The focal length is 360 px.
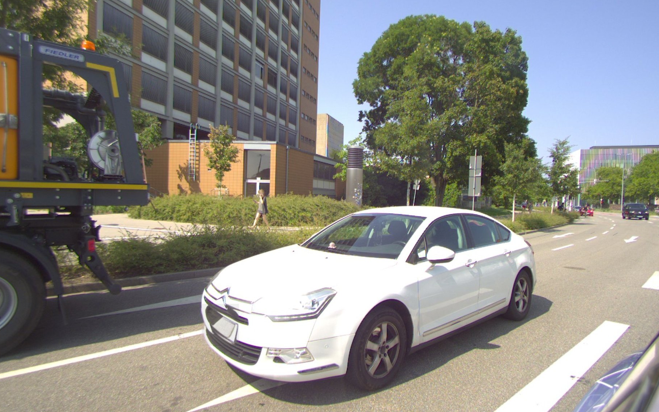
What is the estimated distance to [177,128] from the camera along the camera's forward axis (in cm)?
3374

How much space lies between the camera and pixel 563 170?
29891 mm

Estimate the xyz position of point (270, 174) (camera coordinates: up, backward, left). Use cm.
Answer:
(213, -2508, 416)

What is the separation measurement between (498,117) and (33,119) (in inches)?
1476

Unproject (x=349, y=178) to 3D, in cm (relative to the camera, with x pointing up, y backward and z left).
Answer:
(151, -2034, -111)

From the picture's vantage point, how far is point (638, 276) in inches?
306

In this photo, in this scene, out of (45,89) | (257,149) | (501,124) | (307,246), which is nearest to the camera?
(307,246)

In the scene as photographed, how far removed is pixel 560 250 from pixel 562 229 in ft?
41.0

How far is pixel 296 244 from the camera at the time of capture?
161 inches

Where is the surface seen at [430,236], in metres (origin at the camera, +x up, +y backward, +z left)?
(-0.34, -4.25, -1.19)

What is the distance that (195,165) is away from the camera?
26.3 m

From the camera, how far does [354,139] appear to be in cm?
2463

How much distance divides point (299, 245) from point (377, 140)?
386 inches

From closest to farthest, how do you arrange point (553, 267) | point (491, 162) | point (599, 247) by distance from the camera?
1. point (553, 267)
2. point (599, 247)
3. point (491, 162)

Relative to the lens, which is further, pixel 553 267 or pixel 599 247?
pixel 599 247

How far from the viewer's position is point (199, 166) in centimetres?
2638

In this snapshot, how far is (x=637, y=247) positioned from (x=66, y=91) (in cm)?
1749

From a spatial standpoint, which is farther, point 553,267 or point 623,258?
point 623,258

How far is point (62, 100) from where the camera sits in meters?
5.37

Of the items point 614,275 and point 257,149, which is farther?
point 257,149

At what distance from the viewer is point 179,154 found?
2672 centimetres

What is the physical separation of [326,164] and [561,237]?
20862mm

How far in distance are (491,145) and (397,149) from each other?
751 inches
